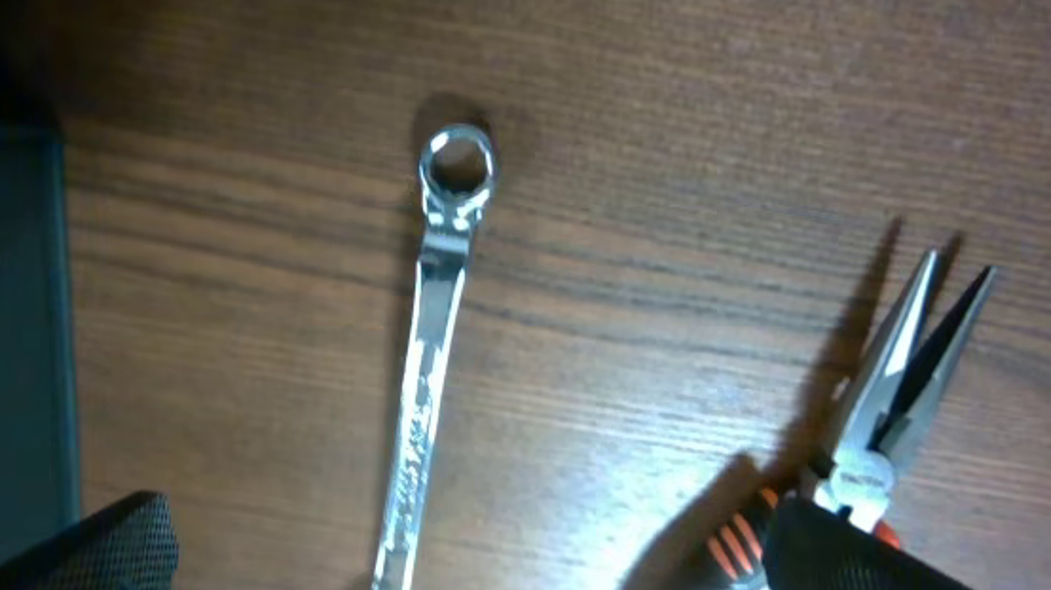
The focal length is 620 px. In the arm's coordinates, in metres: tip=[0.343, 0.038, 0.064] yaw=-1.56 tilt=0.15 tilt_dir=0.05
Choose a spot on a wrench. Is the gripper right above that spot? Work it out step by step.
Wrench: pixel (456, 205)
Spot straight below the gripper: (471, 355)
Gap right in the image ≈ -0.005 m
Gap up in the image ≈ 0.041 m
Image right, in the arm's axes = (cos(yaw), sin(yaw)) = (cos(-1.56), sin(-1.56)) = (0.011, -1.000)
Image up, in the arm's axes = (-sin(yaw), cos(yaw)) = (1.000, 0.011)
Move = gap right · image right + gap up · image up = -0.005 · (0.011, -1.000) + 0.041 · (1.000, 0.011) = (0.041, 0.005) m
New position = tip + move = (0.343, 0.038) + (0.041, 0.005) = (0.384, 0.043) m
Distance to move = √(0.041² + 0.005²) = 0.041 m
Lined up (within 0.02 m)? 0.041 ≥ 0.02, so no
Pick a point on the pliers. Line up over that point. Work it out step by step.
Pliers: pixel (888, 401)
Spot straight below the gripper: (471, 355)
Gap right in the image ≈ 0.105 m
Gap up in the image ≈ -0.006 m
Image right, in the arm's axes = (cos(yaw), sin(yaw)) = (cos(-1.56), sin(-1.56)) = (0.011, -1.000)
Image up, in the arm's axes = (-sin(yaw), cos(yaw)) = (1.000, 0.011)
Move = gap right · image right + gap up · image up = 0.105 · (0.011, -1.000) + (-0.006) · (1.000, 0.011) = (-0.005, -0.105) m
New position = tip + move = (0.343, 0.038) + (-0.005, -0.105) = (0.338, -0.067) m
Distance to move = √((-0.005)² + (-0.105)²) = 0.105 m
Lined up already (within 0.02 m)? 0.105 ≥ 0.02, so no
